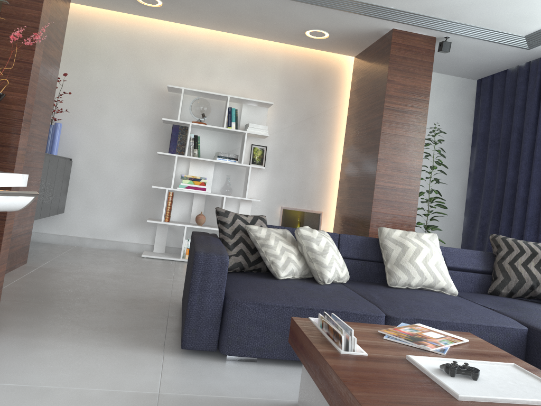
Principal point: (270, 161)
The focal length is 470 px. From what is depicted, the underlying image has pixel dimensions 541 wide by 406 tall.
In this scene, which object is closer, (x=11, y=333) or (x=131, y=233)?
(x=11, y=333)

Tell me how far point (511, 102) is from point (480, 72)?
1.79 ft

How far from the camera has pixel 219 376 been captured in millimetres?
2052

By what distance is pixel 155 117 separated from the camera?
5186 mm

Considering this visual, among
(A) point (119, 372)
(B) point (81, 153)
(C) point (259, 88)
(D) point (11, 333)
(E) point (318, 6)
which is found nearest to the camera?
(A) point (119, 372)

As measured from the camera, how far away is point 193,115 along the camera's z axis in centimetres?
526

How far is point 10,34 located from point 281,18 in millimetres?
2879

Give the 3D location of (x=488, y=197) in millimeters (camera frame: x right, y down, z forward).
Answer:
(2460, 407, 5268)

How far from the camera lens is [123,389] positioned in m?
1.80

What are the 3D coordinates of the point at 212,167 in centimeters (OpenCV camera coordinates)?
(-66, 7, 524)

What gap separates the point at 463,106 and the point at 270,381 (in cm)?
467

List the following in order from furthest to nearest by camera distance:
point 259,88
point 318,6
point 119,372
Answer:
1. point 259,88
2. point 318,6
3. point 119,372

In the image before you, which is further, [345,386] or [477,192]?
[477,192]

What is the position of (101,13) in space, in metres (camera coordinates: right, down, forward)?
(-1.86, -1.63, 5.13)

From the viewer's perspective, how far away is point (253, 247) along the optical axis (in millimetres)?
2971

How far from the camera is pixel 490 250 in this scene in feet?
16.8

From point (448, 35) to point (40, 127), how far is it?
3.73m

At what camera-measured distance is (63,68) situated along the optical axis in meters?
5.03

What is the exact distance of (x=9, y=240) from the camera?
2225mm

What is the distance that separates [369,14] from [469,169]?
8.46 feet

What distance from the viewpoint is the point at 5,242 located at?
7.16ft

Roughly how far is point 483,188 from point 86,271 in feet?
14.2

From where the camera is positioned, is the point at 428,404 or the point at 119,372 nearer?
the point at 428,404
